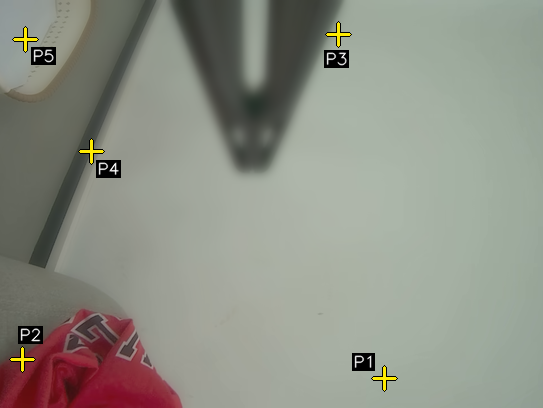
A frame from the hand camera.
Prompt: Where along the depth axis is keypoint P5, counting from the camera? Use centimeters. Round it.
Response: 38

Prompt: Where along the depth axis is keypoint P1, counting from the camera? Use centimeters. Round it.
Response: 49

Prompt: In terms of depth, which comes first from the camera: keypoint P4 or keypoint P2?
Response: keypoint P2

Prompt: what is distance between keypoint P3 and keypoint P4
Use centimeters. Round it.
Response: 76

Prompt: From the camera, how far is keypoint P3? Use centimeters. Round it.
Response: 78

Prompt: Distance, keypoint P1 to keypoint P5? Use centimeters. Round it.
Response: 82

